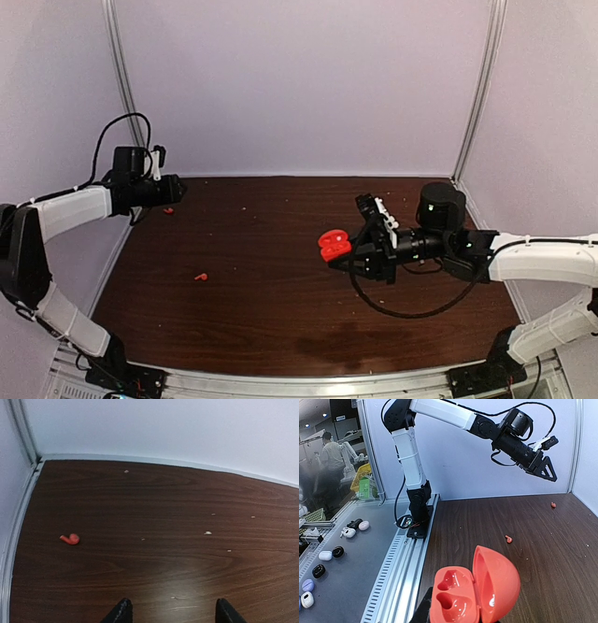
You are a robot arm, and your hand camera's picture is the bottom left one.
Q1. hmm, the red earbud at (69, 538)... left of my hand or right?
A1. left

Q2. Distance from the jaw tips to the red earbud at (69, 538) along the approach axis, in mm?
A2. 151

